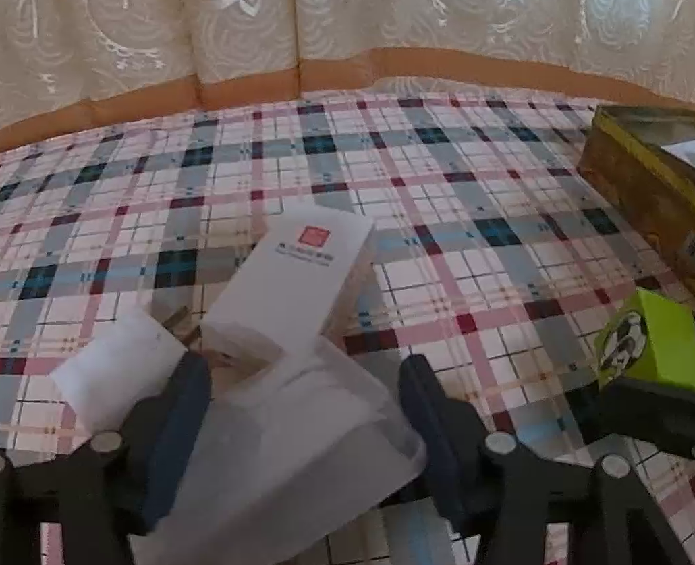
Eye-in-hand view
Checking: how far is pixel column 376, row 343 from my camera right now (metres)? Leave out the unit.
0.166

From this vantage point, how far off is pixel column 449, row 13 (metres)? Leave out the unit.
0.308

Depth estimate for pixel column 105, row 67, please. Report lengths in metres. Leave out the unit.
0.263

Need depth of pixel column 395, row 281 from the camera. Report lengths in metres. Leave out the unit.
0.188

what depth is pixel column 135, row 95 at
Report lengths in metres. Leave out the unit.
0.289

Estimate depth: pixel column 133, row 138. Report lengths in metres. Leave out the unit.
0.285

What's the z-distance of pixel column 191, row 40 from the camera (metres)? Leave out the unit.
0.269

dist pixel column 395, row 281 to pixel column 191, row 40 (metres)? Leave out the unit.
0.250

